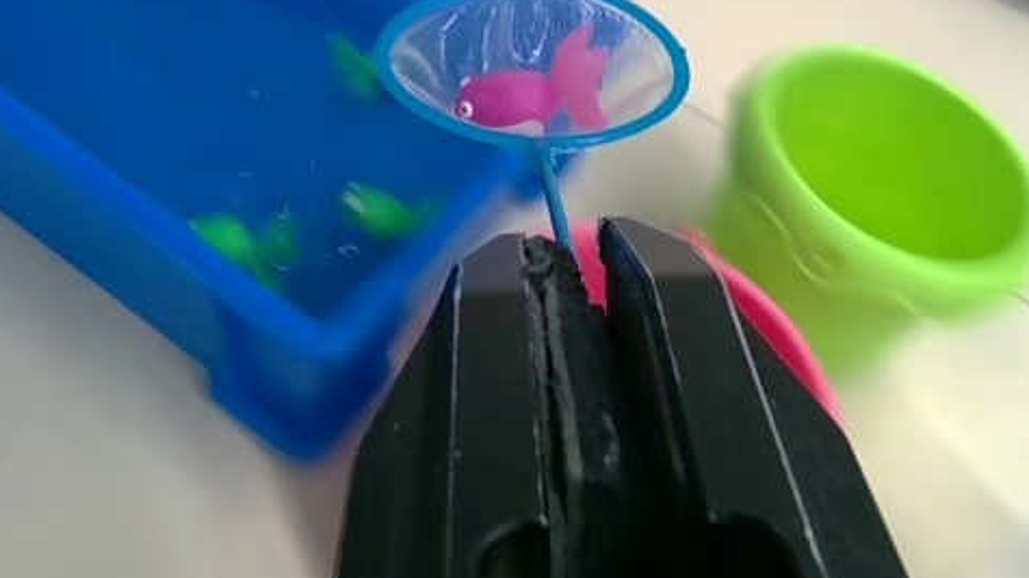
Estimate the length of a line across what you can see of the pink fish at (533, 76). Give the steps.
Actual span ≈ 3.1 cm
Edge pixels: (475, 76), (603, 76)
Span in the image = 603 − 475 = 128 px
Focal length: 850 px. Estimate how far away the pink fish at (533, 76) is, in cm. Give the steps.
Depth = focal length × actual span / span in the image = 850 × 3.1 / 128 = 20.6 cm
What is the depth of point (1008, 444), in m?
0.345
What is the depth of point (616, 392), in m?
0.068
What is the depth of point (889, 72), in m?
0.322
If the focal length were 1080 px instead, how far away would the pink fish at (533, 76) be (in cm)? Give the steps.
Depth = focal length × actual span / span in the image = 1080 × 3.1 / 128 = 26.2 cm
